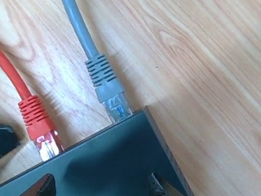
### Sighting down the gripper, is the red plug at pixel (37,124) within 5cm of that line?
Yes

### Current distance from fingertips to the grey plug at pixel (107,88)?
4.4cm

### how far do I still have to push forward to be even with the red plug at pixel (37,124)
3.5cm

